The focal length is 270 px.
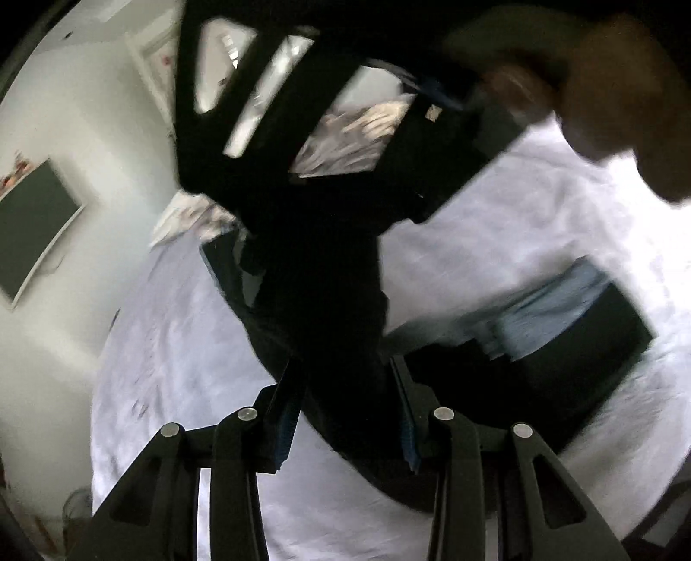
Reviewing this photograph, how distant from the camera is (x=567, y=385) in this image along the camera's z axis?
191 mm

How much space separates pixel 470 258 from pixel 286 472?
14.33 inches

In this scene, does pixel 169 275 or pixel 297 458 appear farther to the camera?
pixel 169 275

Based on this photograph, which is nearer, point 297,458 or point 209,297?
point 297,458

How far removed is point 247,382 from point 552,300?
15.73 inches

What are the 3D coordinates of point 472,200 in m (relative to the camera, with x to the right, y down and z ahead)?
(0.229, -0.169, 0.427)

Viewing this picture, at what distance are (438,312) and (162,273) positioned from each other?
0.660 meters

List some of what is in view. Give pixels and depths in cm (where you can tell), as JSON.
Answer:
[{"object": "grey patterned waistband", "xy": [544, 311], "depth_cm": 24.4}, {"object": "pale bed sheet", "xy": [539, 207], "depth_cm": 37.5}, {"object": "dark framed board", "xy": [34, 225]}, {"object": "black pants", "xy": [337, 302]}]

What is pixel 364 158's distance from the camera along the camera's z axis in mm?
596

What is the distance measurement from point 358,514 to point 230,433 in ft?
0.724

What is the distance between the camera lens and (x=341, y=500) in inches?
8.14

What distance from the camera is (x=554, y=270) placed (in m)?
0.298

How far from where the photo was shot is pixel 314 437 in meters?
0.260

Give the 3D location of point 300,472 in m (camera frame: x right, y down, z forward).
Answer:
(-0.049, 0.192, 0.236)

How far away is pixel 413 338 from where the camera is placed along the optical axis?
29.3 cm

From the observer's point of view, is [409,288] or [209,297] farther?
[209,297]

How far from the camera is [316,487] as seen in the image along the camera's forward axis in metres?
0.222

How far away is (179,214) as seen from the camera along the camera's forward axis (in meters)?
0.645
